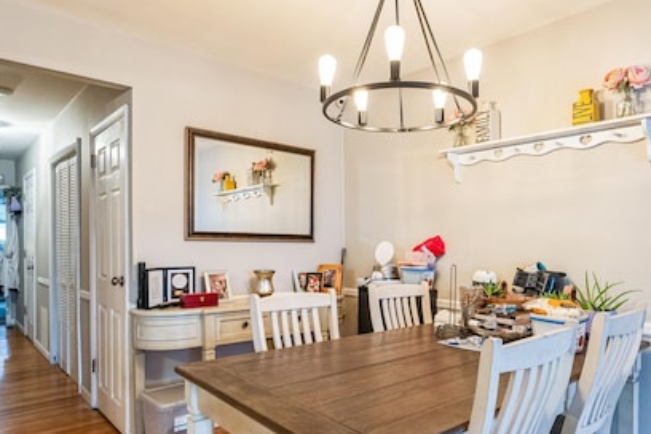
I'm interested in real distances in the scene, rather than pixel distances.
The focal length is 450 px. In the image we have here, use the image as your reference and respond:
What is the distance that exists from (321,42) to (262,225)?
51.8 inches

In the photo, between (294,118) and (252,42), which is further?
(294,118)

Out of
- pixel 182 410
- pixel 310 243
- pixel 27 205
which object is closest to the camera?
pixel 182 410

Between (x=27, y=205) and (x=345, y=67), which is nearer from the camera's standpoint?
(x=345, y=67)

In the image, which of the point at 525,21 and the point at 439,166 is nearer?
the point at 525,21

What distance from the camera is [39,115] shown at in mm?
4395

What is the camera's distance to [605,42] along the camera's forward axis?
7.40 ft

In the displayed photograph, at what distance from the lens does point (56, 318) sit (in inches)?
180

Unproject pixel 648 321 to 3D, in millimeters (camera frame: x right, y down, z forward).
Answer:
(1575, 509, 2025)

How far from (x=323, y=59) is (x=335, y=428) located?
51.5 inches

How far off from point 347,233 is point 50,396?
2.72 metres

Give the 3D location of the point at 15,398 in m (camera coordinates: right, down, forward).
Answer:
(-2.44, 1.44, 3.68)

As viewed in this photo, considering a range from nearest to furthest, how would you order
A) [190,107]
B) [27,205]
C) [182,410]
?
[182,410], [190,107], [27,205]

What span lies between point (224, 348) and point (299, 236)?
98 centimetres

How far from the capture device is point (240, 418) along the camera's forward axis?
137 cm

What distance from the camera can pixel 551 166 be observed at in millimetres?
2430

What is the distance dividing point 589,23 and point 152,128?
2.57 metres

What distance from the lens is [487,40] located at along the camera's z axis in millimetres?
2742

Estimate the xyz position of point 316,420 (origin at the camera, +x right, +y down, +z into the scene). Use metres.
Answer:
(-0.02, 0.53, 1.15)

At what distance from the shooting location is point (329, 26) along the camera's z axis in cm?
264

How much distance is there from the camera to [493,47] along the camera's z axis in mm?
2765

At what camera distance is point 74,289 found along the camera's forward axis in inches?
152

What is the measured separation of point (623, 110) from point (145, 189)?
2667 millimetres
